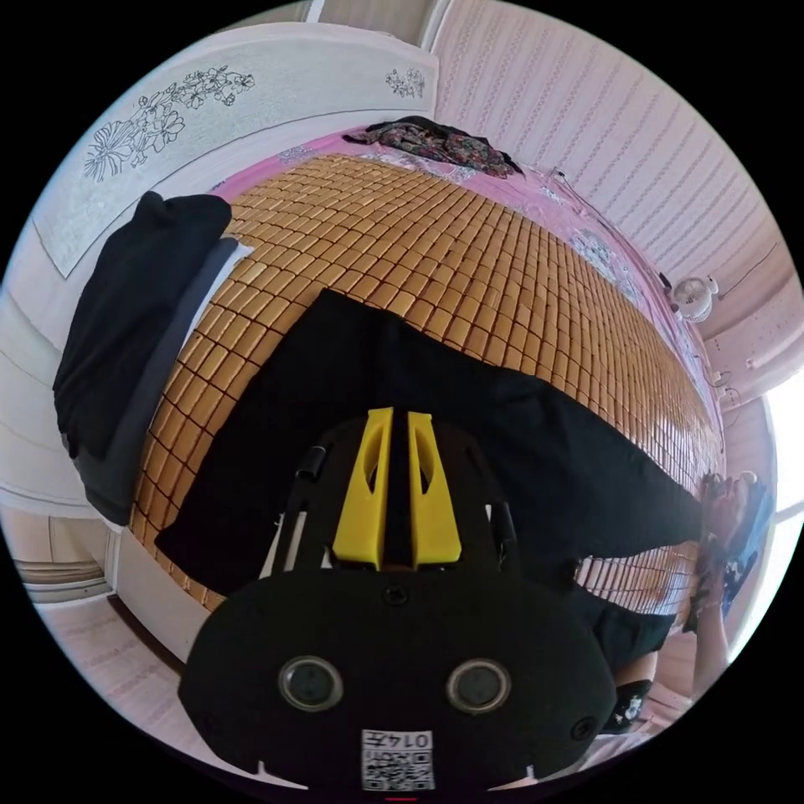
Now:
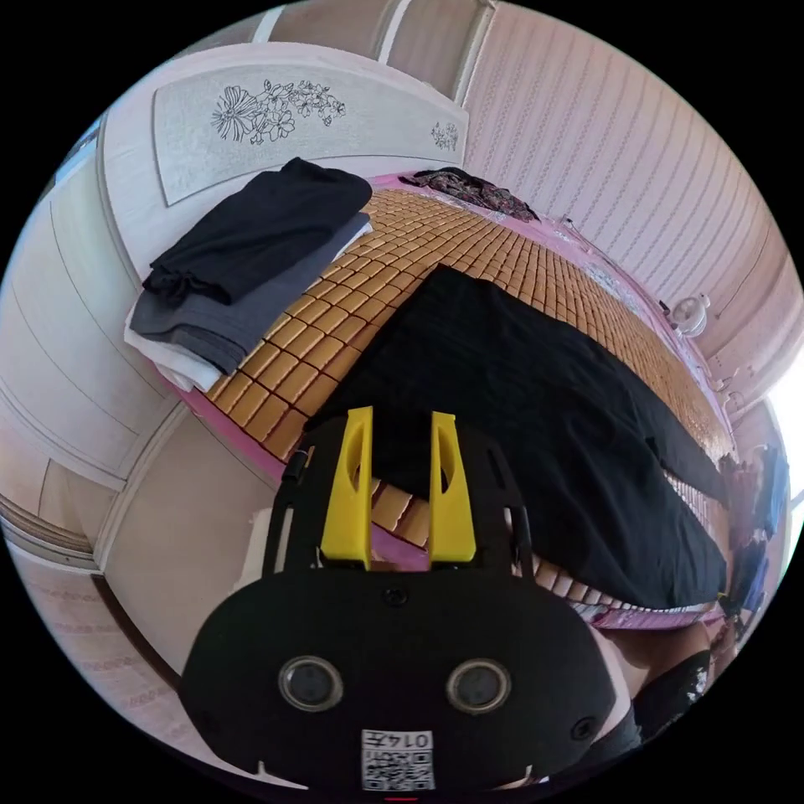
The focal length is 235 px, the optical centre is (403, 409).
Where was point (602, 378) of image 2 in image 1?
[547, 465]
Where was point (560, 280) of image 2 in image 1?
[531, 271]
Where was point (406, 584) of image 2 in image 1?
on the gripper
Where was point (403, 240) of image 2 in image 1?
[293, 254]
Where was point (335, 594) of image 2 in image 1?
on the gripper
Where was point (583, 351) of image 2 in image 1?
[529, 421]
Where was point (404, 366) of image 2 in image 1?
[251, 510]
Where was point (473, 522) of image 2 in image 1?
on the gripper
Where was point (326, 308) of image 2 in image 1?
[183, 421]
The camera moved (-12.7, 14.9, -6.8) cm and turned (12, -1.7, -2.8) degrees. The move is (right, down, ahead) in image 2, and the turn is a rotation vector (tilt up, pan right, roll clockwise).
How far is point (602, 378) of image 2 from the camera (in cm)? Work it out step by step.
In image 1: (547, 465)
Lens distortion: too large to triangulate
Depth by eye ≈ 25.6 cm
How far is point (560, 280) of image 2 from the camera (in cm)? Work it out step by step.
In image 1: (531, 271)
Lens distortion: too large to triangulate
Depth by eye ≈ 42.4 cm
